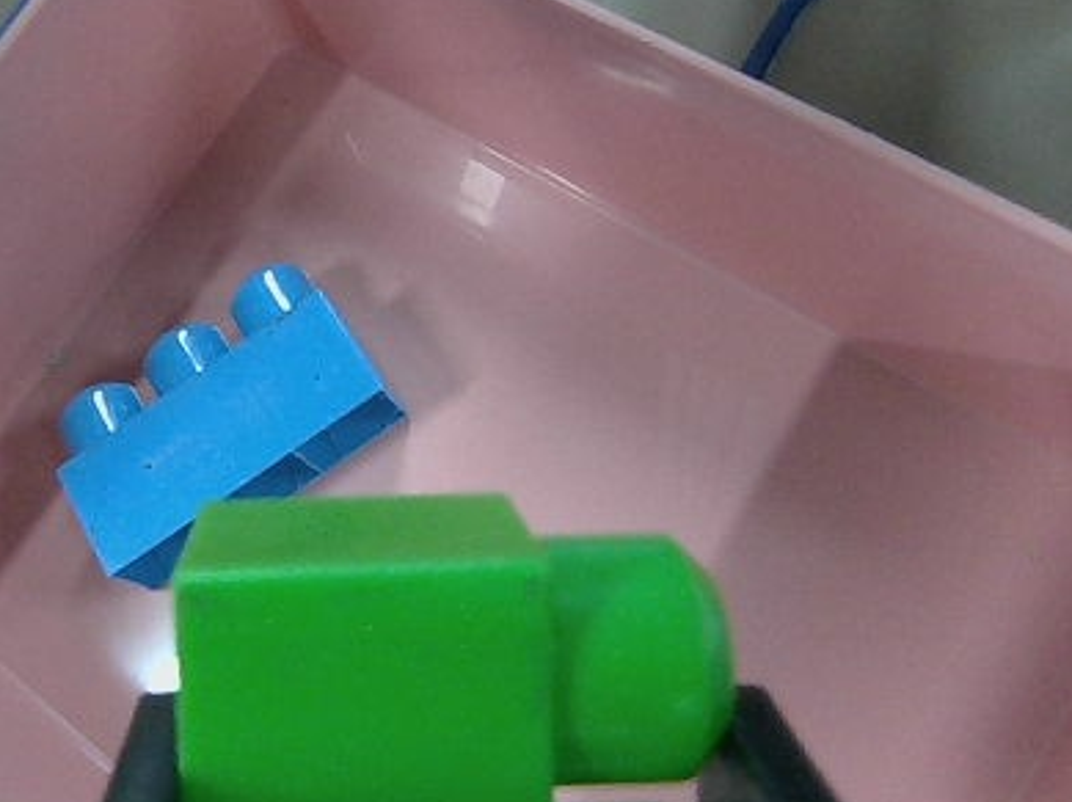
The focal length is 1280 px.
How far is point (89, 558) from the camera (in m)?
0.404
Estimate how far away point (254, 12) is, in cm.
42.5
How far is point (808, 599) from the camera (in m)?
0.348
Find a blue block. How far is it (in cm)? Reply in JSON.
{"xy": [254, 417], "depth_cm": 36.7}
